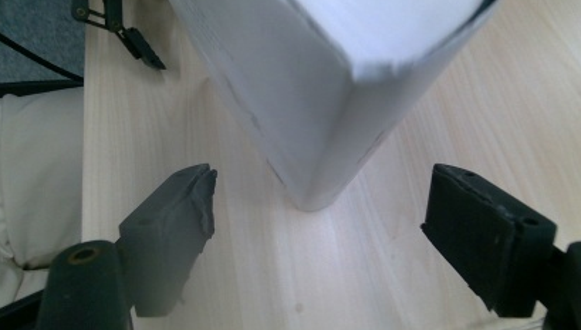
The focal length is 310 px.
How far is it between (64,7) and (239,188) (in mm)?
1100

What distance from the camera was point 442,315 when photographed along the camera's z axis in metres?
0.239

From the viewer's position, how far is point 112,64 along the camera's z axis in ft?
0.900

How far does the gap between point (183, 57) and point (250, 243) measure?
17.9 cm

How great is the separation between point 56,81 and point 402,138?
1.507 ft

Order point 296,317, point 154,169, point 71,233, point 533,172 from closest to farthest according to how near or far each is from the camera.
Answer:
1. point 296,317
2. point 154,169
3. point 533,172
4. point 71,233

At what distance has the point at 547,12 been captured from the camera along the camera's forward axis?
34.6cm

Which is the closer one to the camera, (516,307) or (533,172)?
(516,307)

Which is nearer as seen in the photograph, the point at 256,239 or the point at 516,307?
the point at 516,307

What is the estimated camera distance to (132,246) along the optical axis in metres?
0.066

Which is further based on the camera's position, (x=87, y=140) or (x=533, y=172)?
(x=533, y=172)

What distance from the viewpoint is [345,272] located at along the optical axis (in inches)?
9.49

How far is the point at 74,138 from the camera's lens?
31.1 cm

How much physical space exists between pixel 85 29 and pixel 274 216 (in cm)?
24.3

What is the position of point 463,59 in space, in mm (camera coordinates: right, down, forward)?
(179, -109, 313)

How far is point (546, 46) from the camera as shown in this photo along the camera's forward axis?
1.083 feet

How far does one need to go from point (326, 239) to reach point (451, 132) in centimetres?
15.7

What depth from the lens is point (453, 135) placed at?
287 mm

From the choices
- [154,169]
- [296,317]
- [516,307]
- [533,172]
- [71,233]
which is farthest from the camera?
[71,233]

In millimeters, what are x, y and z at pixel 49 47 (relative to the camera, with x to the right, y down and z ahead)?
(-723, -351, 923)

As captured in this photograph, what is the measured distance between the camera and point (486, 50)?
1.051 feet

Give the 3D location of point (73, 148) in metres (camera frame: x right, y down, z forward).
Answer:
(-0.218, -0.016, 0.310)

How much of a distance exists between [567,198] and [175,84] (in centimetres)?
37.0
